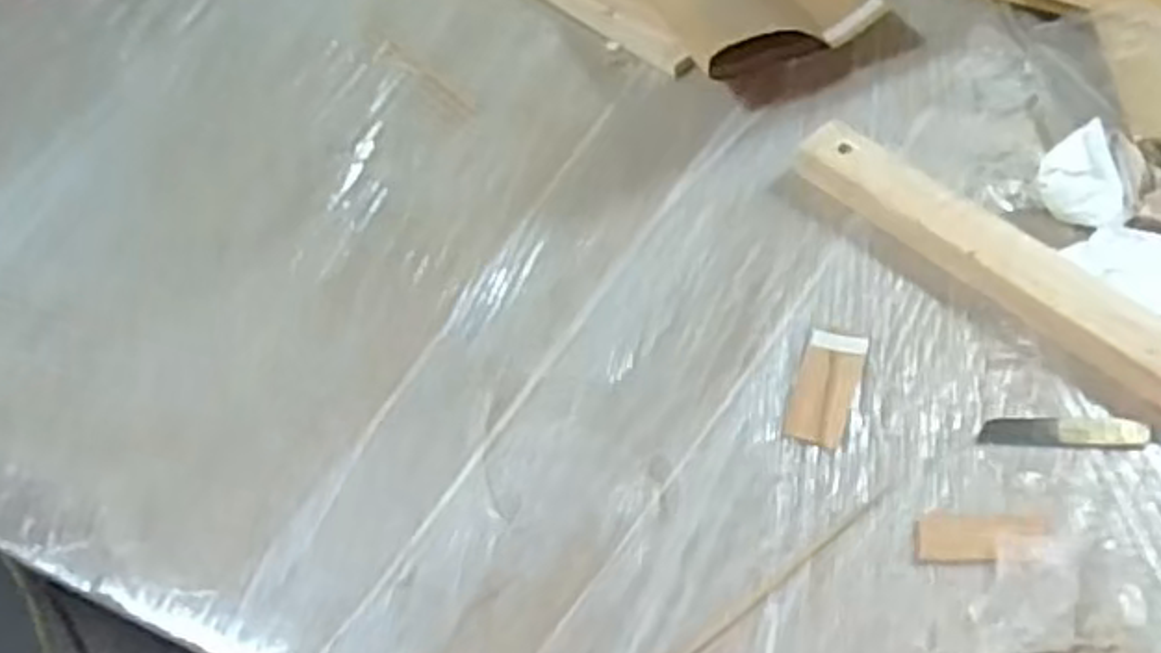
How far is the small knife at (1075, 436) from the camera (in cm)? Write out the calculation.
Edge pixels: (977, 433), (1150, 433)
Actual size across the view ~ 9.8 cm
Size in the image = 1150 - 977 = 173 px
Focal length ~ 1120 px
Distance = focal length * actual size / size in the image = 1120 * 9.8 / 173 = 63.4 cm
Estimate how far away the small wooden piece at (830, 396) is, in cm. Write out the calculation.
Edge pixels: (840, 333), (807, 445)
Actual size across the view ~ 6.9 cm
Size in the image = sqrt((840 - 807)**2 + (445 - 333)**2) = 117 px
Distance = focal length * actual size / size in the image = 1120 * 6.9 / 117 = 66.1 cm
